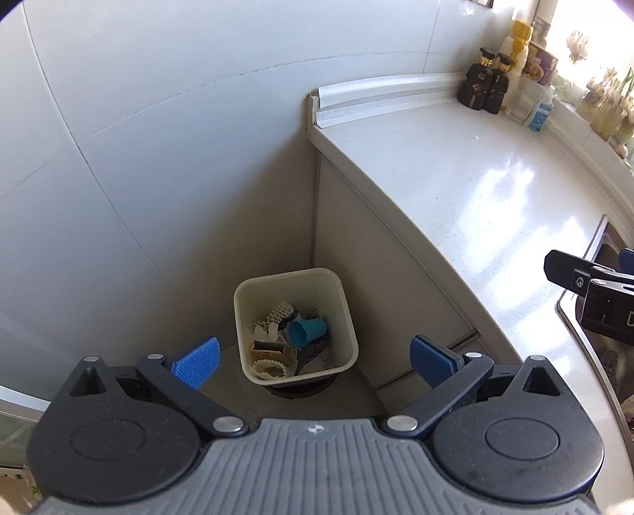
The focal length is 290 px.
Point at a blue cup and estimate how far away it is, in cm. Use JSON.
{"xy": [307, 332], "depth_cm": 58.4}
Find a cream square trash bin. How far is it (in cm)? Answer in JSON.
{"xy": [345, 317], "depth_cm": 51.9}
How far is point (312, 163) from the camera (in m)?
0.471
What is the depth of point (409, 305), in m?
0.417
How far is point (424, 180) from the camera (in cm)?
36.3
